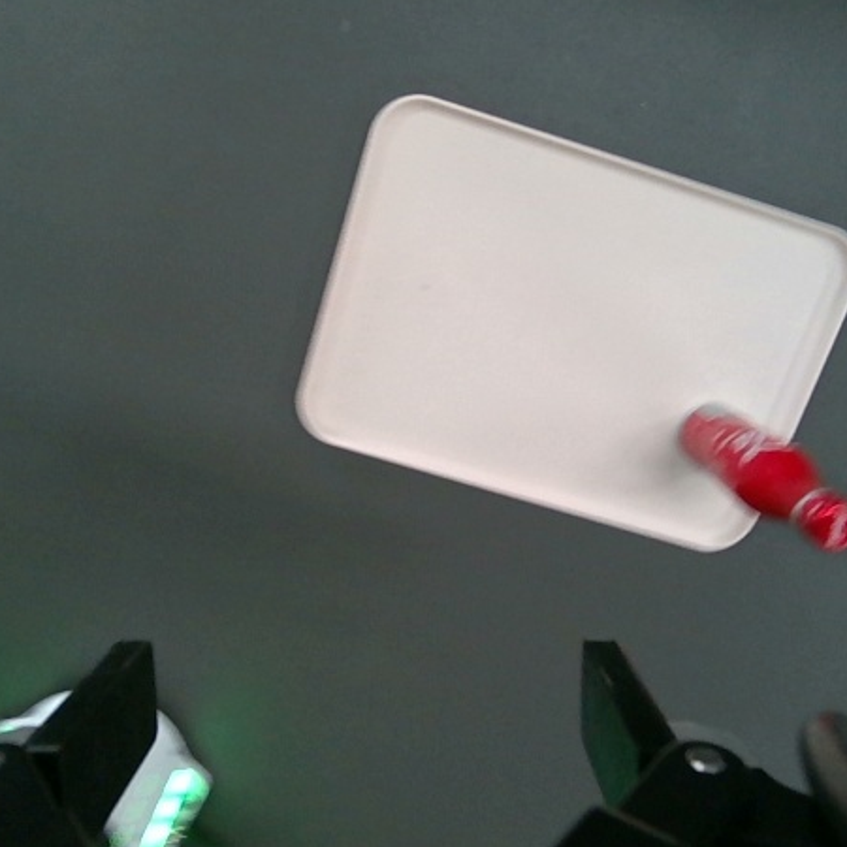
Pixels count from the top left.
(1) Could a parallel gripper set to 12cm close around the tray? Answer in JSON.
Solution: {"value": false}
(2) The tray seen at (550, 307) to the bottle seen at (768, 482), how far (cm)? Answer in JSON.
Solution: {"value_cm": 19.8}
(3) In the real world, how long is the tray (cm)? Answer in JSON.
Solution: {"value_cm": 37.5}
